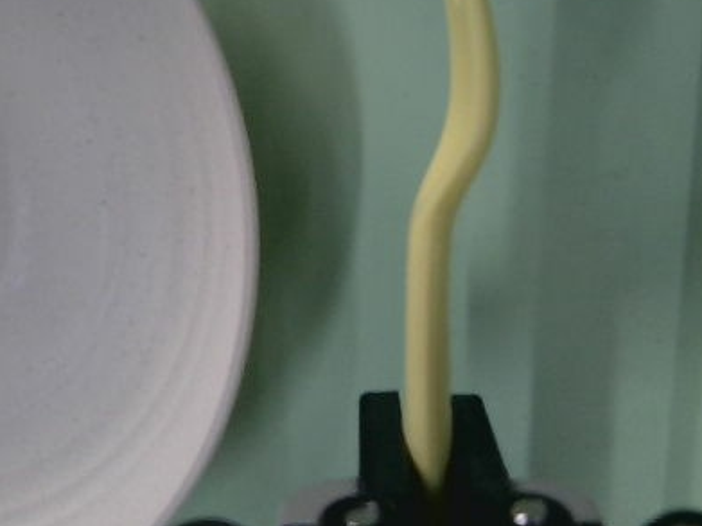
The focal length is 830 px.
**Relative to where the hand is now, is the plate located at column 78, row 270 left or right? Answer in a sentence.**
For the plate located at column 78, row 270, it's left.

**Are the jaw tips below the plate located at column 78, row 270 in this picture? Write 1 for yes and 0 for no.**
1.

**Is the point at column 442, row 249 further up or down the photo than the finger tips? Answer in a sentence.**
In the photo, the point at column 442, row 249 appears further up.

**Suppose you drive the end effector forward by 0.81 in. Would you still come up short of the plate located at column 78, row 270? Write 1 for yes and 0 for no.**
1

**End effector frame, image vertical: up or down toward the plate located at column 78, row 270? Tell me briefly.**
Should be up.

